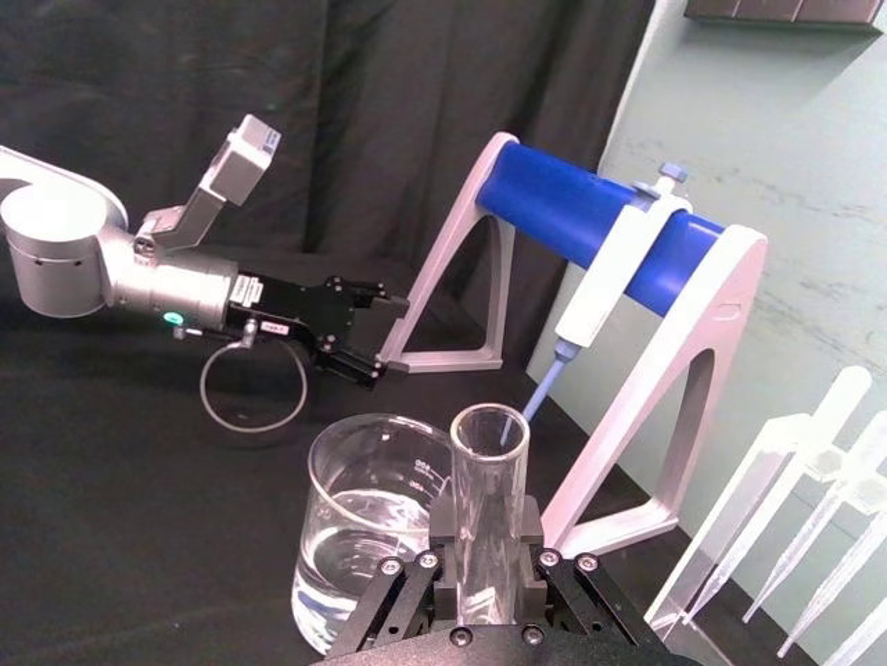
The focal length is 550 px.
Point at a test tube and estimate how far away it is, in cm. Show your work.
Pixel: (491, 433)
Opposite edges: (455, 514), (521, 514)
Apparent span = 521 - 455 = 66 px
Real span ~ 1.6 cm
Depth = focal length * real span / apparent span = 550 * 1.6 / 66 = 13.3 cm
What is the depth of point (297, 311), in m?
0.44
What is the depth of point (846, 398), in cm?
28.7
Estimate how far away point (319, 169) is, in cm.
85.0
